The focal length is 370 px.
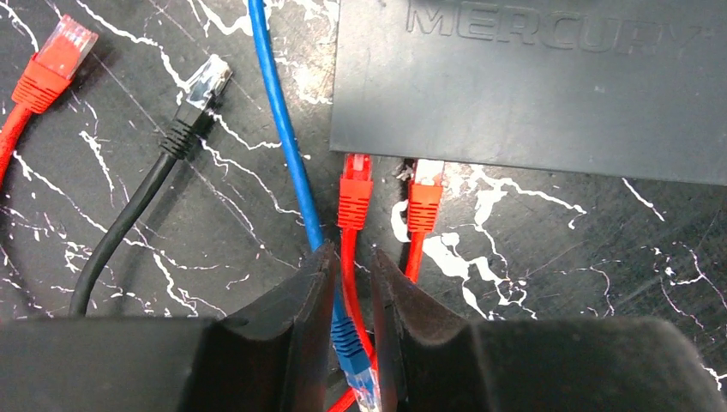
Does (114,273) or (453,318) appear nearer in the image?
(453,318)

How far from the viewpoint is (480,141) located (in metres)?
0.138

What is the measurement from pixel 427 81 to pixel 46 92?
0.481 ft

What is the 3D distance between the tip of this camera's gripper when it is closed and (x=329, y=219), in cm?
2.8

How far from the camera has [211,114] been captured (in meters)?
0.158

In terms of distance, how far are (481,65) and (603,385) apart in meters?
0.123

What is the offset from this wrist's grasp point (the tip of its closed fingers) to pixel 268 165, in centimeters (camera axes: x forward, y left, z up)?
(1.6, 3.7, 3.7)

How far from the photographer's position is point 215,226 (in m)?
0.172

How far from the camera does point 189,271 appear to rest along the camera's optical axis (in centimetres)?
17.8

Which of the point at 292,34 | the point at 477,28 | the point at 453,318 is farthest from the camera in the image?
the point at 292,34

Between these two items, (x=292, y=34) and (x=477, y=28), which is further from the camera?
(x=292, y=34)

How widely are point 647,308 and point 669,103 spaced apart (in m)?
0.108

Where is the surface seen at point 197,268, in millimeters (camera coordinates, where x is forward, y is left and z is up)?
(177, 76, -28)

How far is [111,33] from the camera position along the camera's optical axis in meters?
0.150

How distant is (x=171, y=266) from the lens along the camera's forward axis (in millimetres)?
177

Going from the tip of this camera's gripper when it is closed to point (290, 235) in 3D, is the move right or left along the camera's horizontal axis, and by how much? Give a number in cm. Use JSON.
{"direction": "left", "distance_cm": 2.9}

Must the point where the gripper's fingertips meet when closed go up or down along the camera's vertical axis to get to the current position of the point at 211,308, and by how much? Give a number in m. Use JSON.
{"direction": "down", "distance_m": 0.031}

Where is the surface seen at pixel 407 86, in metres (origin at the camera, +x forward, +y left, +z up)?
(0.133, -0.018, 0.044)

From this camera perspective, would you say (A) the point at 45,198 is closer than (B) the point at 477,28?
No

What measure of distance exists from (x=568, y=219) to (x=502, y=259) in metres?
0.036

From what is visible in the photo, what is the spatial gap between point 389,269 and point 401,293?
0.068 feet

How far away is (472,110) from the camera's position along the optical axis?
13.5cm

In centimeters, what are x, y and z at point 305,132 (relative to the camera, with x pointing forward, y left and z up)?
(16.2, 2.2, 3.4)

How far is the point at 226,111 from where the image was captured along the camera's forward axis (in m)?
0.159

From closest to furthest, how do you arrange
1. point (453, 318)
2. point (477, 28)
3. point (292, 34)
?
point (453, 318) < point (477, 28) < point (292, 34)

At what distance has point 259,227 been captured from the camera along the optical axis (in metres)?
0.172

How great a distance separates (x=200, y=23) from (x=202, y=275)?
11.2cm
